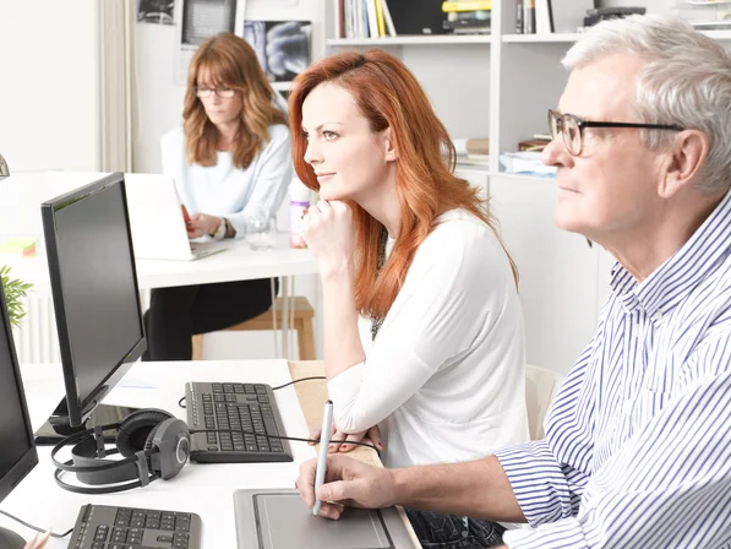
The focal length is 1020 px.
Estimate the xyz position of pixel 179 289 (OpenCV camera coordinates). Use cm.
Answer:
(-65, 5, 356)

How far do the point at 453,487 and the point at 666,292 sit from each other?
453mm

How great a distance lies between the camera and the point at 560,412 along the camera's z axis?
4.78 feet

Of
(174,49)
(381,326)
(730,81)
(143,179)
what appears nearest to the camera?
(730,81)

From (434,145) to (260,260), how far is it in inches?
51.1

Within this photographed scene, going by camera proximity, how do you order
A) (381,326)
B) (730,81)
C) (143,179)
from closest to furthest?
(730,81) < (381,326) < (143,179)

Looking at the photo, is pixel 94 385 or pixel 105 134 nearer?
pixel 94 385

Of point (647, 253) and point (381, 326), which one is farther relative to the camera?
point (381, 326)

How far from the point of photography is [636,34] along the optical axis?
117 centimetres

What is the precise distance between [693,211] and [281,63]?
358 cm

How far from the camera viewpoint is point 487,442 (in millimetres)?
1804

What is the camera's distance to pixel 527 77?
3711mm

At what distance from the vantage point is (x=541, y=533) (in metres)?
1.18

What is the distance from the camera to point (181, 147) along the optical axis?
3.79 meters

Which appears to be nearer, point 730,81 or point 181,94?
point 730,81

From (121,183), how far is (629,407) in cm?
103

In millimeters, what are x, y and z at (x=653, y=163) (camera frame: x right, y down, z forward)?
(327, -126, 1158)

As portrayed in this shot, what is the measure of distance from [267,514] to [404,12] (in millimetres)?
3051

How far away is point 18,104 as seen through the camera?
13.7 ft

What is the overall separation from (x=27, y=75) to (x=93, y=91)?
268 mm

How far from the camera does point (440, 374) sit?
1.83 m

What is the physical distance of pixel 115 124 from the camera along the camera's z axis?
4.32 meters

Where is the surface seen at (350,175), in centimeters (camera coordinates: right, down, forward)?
(-3, -19, 198)
